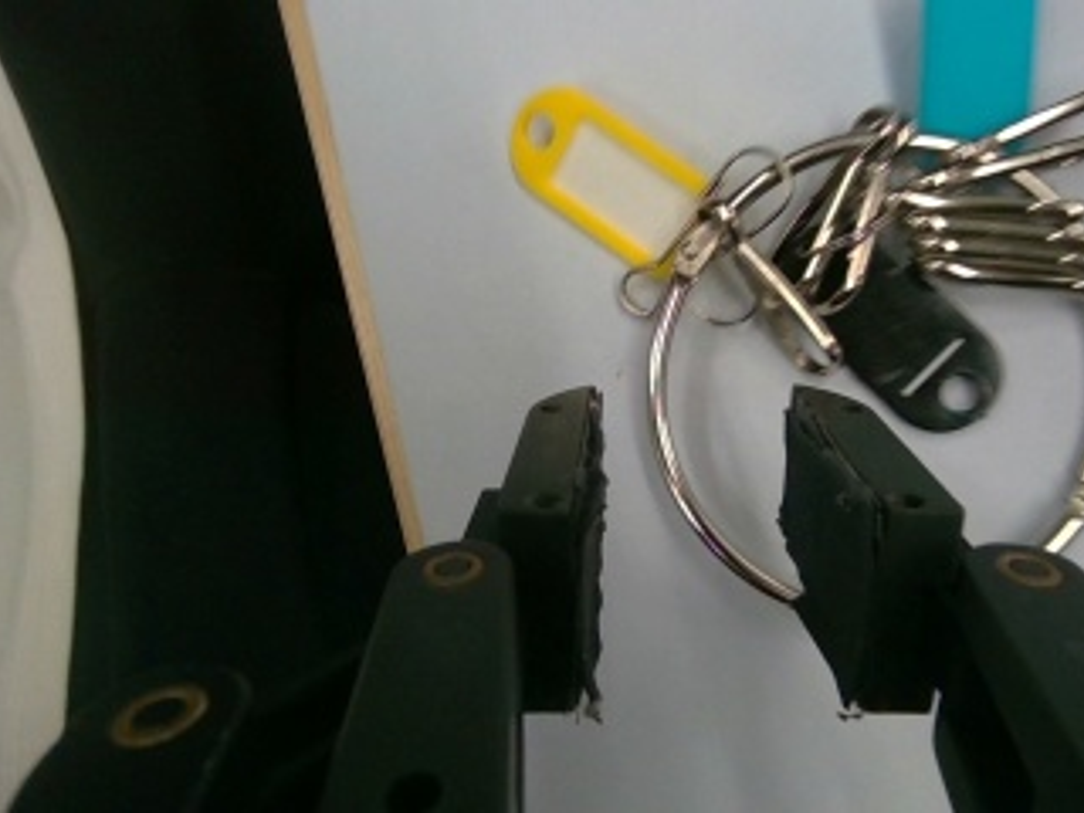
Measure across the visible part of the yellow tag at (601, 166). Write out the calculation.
True size ~ 2.3 cm
Edge pixels: (566, 216), (633, 122)
Size in pixels = sqrt((633 - 566)**2 + (216 - 122)**2) = 115 px
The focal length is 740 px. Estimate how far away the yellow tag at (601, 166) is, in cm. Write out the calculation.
Depth = focal length * true size / size in pixels = 740 * 2.3 / 115 = 14.8 cm
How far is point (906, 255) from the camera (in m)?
0.138
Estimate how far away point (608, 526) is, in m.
0.144
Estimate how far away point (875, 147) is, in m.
0.138
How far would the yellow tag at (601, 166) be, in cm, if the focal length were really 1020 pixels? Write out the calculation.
Depth = focal length * true size / size in pixels = 1020 * 2.3 / 115 = 20.4 cm
